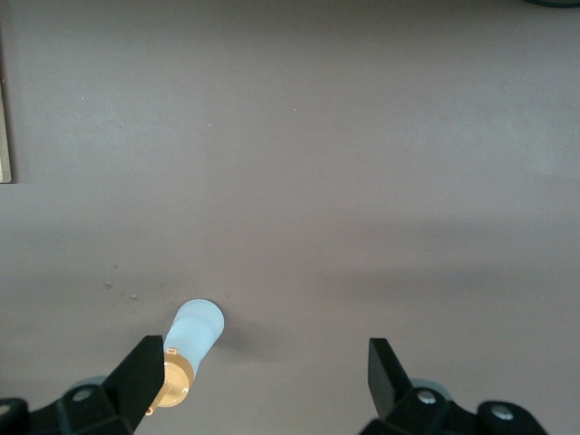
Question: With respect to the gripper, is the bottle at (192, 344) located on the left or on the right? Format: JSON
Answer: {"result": "left"}

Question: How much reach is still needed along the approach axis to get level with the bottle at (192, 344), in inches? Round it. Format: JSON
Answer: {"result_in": 9}

